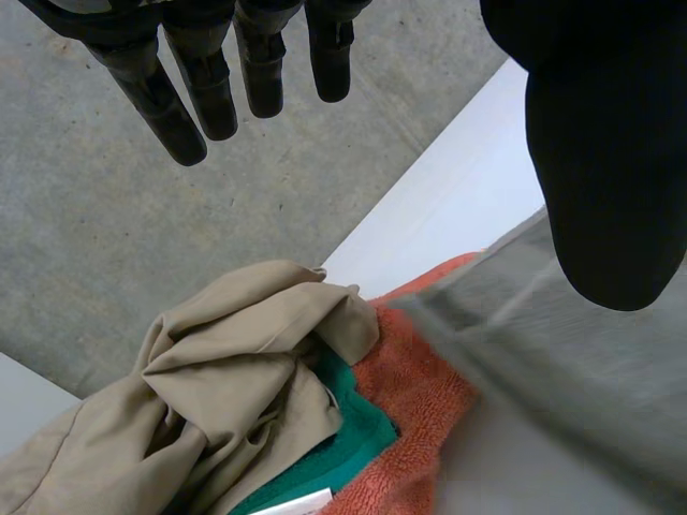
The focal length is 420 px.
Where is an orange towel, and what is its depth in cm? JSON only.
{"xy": [423, 387], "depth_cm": 23.3}
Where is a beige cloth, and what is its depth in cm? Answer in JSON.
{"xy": [216, 376], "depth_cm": 25.4}
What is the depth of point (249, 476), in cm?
24.3
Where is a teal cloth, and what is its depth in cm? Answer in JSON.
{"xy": [345, 439], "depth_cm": 24.0}
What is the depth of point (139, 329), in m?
0.553
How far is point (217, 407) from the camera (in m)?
0.242
